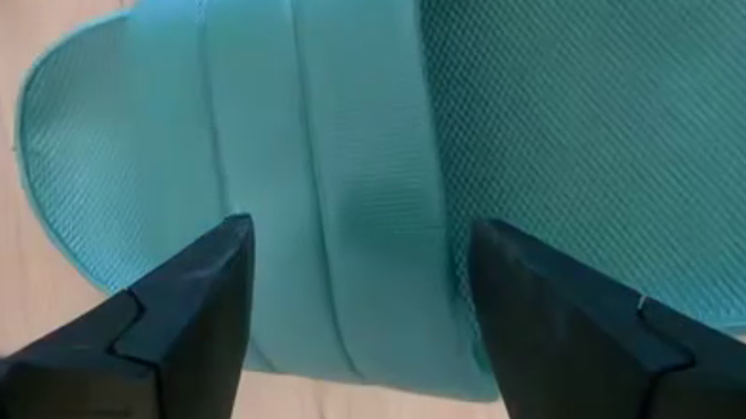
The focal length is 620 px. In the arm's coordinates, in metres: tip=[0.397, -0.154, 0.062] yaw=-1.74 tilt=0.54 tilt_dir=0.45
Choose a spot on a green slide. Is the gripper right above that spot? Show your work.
Green slide: at (320, 156)
Spot straight below the gripper: (373, 246)
Offset right in the picture ~ -0.010 m
Offset up in the picture ~ 0.018 m
Picture right, in the arm's axes = (cos(yaw), sin(yaw)) = (cos(-1.74), sin(-1.74)) = (-0.168, -0.986)
Picture up, in the arm's axes = (-sin(yaw), cos(yaw)) = (0.986, -0.168)
Move = offset right * picture right + offset up * picture up = -0.010 * (-0.168, -0.986) + 0.018 * (0.986, -0.168) = (0.019, 0.007) m
New position = tip + move = (0.397, -0.154) + (0.019, 0.007) = (0.416, -0.147) m
Distance to move = sqrt(0.019**2 + 0.007**2) = 0.02025 m
Lined up (within 0.02 m)? 0.02025 >= 0.02, so no
